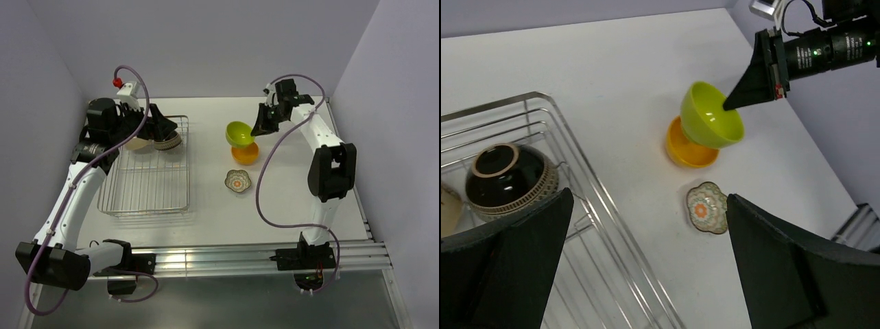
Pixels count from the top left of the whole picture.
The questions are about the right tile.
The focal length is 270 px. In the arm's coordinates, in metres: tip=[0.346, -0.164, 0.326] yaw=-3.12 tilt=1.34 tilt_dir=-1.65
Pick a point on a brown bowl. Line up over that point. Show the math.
Brown bowl: pixel (509, 179)
Going straight down, the gripper lands at: (578, 255)
Offset right in the picture ≈ -0.101 m
Offset up in the picture ≈ 0.065 m
Picture right, in the arm's axes = (cos(yaw), sin(yaw)) = (cos(-3.12), sin(-3.12)) = (-1.000, -0.022)
Picture up, in the arm's axes = (-sin(yaw), cos(yaw)) = (0.022, -1.000)
Move = offset right × picture right + offset up × picture up = -0.101 × (-1.000, -0.022) + 0.065 × (0.022, -1.000) = (0.102, -0.063) m
Target = tip + move = (0.346, -0.164) + (0.102, -0.063) = (0.448, -0.227) m
Length of the move = √(0.102² + (-0.063)²) = 0.120 m
Lined up before the move (within 0.02 m)? 0.120 ≥ 0.02, so no
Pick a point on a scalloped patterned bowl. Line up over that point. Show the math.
Scalloped patterned bowl: pixel (706, 207)
Going straight down, the gripper lands at: (578, 255)
Offset right in the picture ≈ 0.228 m
Offset up in the picture ≈ 0.101 m
Picture right, in the arm's axes = (cos(yaw), sin(yaw)) = (cos(-3.12), sin(-3.12)) = (-1.000, -0.022)
Picture up, in the arm's axes = (-sin(yaw), cos(yaw)) = (0.022, -1.000)
Move = offset right × picture right + offset up × picture up = 0.228 × (-1.000, -0.022) + 0.101 × (0.022, -1.000) = (-0.226, -0.106) m
Target = tip + move = (0.346, -0.164) + (-0.226, -0.106) = (0.120, -0.270) m
Length of the move = √((-0.226)² + (-0.106)²) = 0.250 m
Lined up before the move (within 0.02 m)? 0.250 ≥ 0.02, so no
